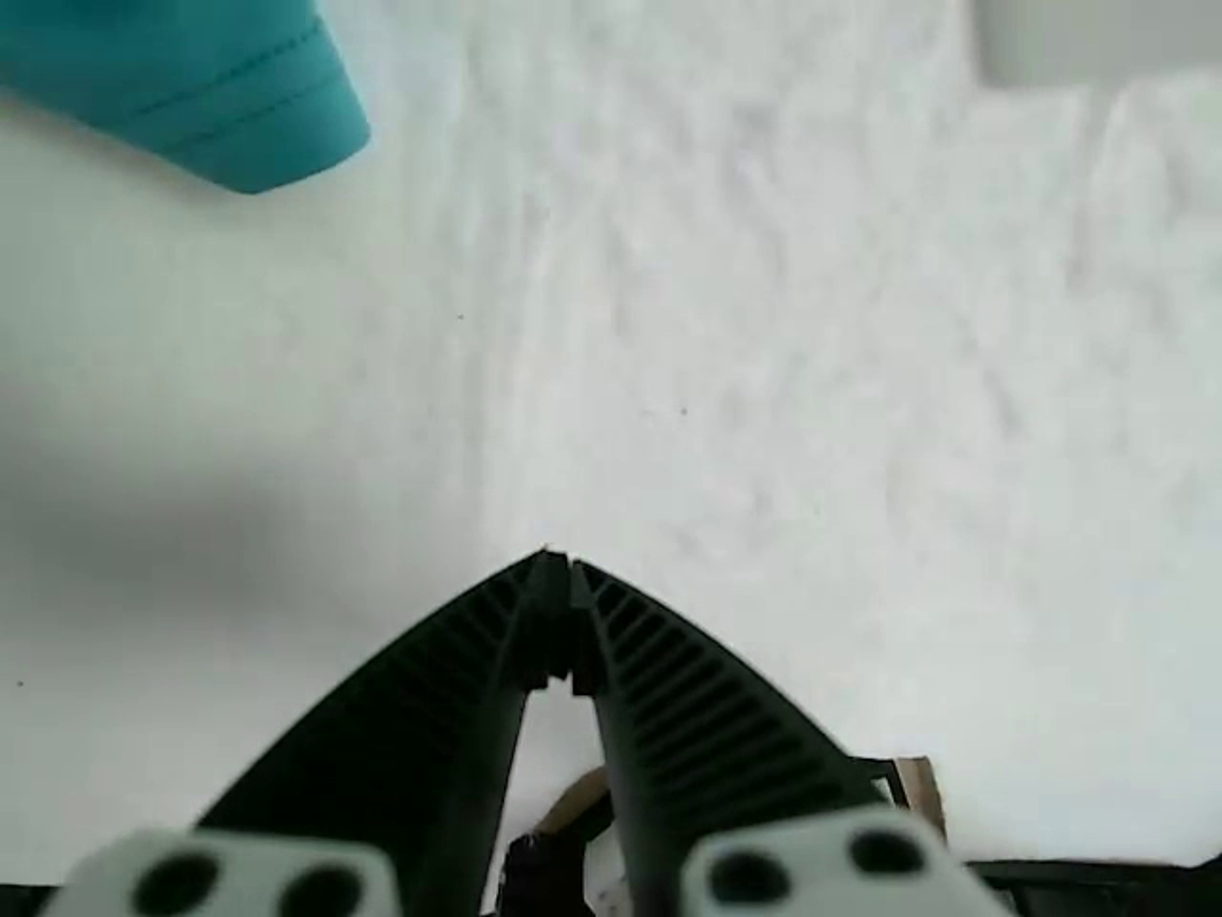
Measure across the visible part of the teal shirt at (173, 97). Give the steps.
Real size: about 5.3 cm
Edge pixels: (21, 97), (356, 97)
Size in the image = 356 - 21 = 335 px
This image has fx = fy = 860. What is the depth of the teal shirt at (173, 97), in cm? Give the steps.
Depth = focal length * real size / size in the image = 860 * 5.3 / 335 = 13.6 cm
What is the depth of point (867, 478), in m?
0.208
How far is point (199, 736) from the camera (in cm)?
24.4
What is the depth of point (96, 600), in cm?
21.7
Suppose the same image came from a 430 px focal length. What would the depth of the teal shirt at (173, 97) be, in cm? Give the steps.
Depth = focal length * real size / size in the image = 430 * 5.3 / 335 = 6.8 cm
